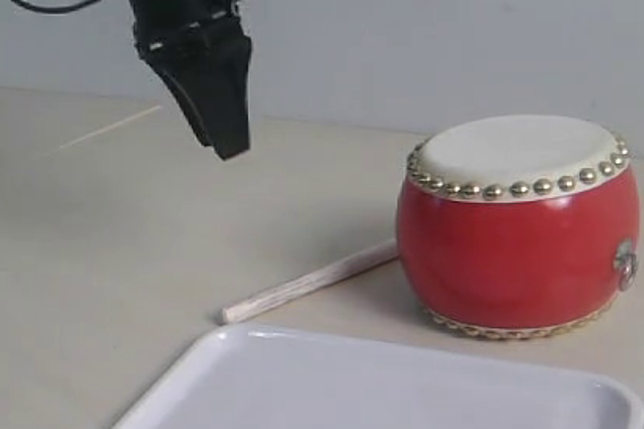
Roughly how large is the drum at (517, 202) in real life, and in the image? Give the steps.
True size ~ 14.3 cm
Edge pixels: (517, 115), (517, 337)
Size in pixels = 337 - 115 = 222 px
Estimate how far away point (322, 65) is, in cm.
88.1
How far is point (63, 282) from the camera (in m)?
0.658
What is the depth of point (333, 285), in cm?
57.5
